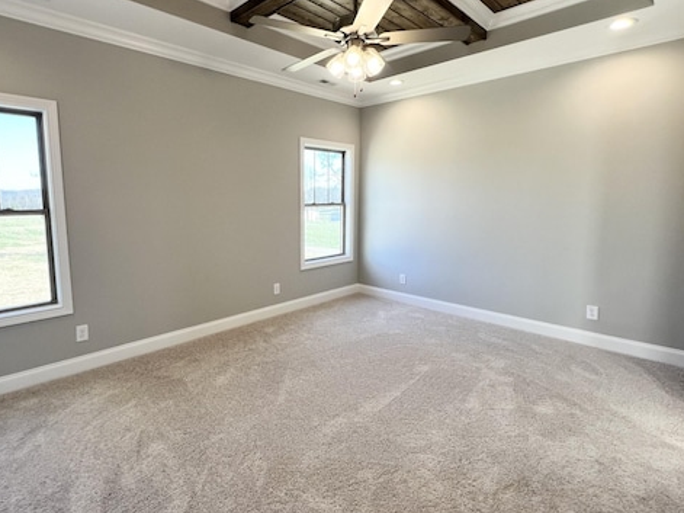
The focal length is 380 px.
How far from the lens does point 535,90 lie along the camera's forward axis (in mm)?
3861

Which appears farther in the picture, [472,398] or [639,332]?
[639,332]

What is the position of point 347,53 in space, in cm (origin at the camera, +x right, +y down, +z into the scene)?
(2, -129, 235)

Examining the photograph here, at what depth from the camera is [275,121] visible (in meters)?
4.13

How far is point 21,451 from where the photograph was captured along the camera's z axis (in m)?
2.01

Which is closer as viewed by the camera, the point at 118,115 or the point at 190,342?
the point at 118,115

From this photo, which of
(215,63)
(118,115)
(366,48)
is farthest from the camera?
(215,63)

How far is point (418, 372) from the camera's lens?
10.4 feet

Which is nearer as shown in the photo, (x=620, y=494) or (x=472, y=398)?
(x=620, y=494)

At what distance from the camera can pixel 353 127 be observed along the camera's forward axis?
5137 millimetres

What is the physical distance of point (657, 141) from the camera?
11.0 feet

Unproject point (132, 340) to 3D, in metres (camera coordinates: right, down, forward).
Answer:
(-1.88, 0.75, 3.21)

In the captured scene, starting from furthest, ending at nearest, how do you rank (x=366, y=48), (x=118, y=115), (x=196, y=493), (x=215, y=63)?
(x=215, y=63), (x=118, y=115), (x=366, y=48), (x=196, y=493)

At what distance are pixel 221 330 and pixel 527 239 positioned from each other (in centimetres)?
333

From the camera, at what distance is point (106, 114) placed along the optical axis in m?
2.83

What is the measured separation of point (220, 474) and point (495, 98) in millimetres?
4194

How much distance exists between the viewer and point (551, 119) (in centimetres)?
381

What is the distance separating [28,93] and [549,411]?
166 inches

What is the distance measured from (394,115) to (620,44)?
2.29 metres

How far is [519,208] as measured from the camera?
13.5 ft

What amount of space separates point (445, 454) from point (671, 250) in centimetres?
269

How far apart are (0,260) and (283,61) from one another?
2948 mm

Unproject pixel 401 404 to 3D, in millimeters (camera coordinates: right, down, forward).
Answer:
(389, 1013, 2686)
